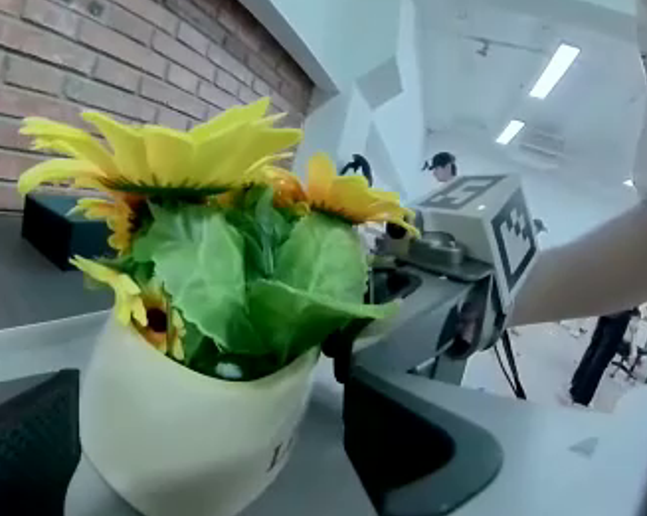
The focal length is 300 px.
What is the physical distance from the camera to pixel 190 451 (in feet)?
0.29

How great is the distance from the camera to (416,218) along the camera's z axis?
23.4 cm

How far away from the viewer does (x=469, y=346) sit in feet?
0.64

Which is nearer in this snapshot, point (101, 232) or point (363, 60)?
point (101, 232)

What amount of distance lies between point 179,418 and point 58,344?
0.14m

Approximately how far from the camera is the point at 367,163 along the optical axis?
4.240 ft

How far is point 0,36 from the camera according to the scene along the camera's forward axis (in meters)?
0.21

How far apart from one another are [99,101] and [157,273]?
605 millimetres

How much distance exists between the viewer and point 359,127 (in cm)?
147.0

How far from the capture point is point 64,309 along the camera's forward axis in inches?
8.19

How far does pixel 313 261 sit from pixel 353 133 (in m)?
1.43

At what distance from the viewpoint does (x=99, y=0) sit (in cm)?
34.5

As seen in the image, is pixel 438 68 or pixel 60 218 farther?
pixel 438 68

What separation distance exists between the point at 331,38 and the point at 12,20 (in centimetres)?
109.3

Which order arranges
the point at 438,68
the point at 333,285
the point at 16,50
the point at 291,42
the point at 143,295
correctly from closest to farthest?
the point at 143,295, the point at 333,285, the point at 16,50, the point at 291,42, the point at 438,68

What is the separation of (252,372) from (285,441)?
44 mm

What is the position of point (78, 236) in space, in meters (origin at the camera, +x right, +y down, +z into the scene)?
(-0.280, -0.022, 0.266)

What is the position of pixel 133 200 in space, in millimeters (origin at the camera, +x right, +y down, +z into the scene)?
(-71, -22, 96)

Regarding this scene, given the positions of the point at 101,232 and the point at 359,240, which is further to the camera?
the point at 101,232

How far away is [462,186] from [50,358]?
0.33 meters

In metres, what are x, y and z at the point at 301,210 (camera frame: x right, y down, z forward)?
(-0.009, -0.021, 0.132)

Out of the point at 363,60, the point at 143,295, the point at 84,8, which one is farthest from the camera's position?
the point at 363,60

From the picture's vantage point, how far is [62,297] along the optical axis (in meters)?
0.22
